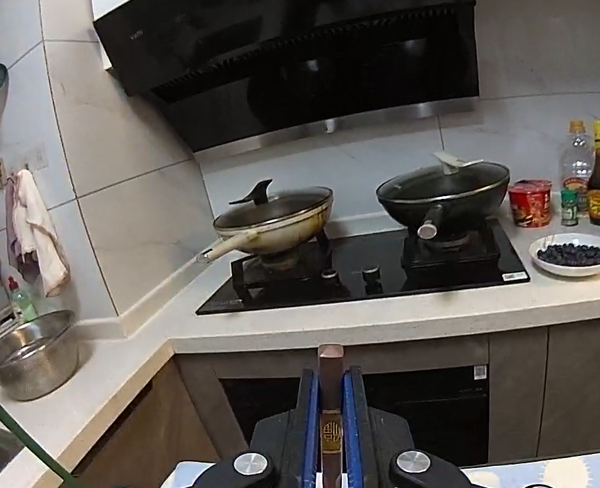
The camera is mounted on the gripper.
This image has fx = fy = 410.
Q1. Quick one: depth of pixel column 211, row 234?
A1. About 141.9 cm

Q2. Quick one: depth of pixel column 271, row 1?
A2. About 81.3 cm

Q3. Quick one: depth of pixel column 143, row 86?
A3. About 100.0 cm

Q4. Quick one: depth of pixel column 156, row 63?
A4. About 95.1 cm

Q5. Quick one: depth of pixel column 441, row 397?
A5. About 77.3 cm

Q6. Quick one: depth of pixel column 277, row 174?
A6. About 133.5 cm

